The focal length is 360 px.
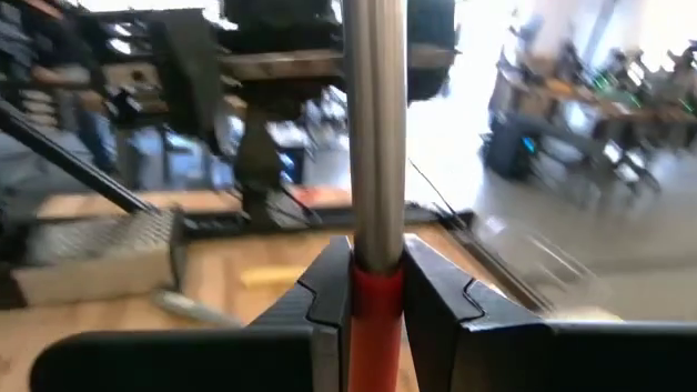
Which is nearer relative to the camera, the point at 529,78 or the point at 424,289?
the point at 424,289

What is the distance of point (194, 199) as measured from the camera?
711mm

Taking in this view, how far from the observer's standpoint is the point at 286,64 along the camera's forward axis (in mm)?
181

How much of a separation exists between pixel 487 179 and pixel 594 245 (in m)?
1.174

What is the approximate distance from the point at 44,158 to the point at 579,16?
14.036 feet

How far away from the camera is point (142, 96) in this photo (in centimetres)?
17.2

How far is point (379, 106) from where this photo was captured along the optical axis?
7.6 cm

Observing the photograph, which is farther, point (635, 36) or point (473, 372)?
point (635, 36)

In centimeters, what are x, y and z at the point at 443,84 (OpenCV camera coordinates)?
(5.3, -6.2, 20.3)

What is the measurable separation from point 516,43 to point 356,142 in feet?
13.776

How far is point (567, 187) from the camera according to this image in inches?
130.99

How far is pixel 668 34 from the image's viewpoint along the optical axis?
3155mm

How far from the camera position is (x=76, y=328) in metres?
0.410

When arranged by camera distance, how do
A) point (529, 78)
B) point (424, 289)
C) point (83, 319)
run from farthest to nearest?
point (529, 78) → point (83, 319) → point (424, 289)

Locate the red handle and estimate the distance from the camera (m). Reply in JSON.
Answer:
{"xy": [375, 287], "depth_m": 0.086}

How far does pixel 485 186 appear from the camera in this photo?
10.836 feet

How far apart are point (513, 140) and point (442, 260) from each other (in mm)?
3795

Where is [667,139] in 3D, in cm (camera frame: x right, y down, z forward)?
(278.5, -49.4, 314.9)
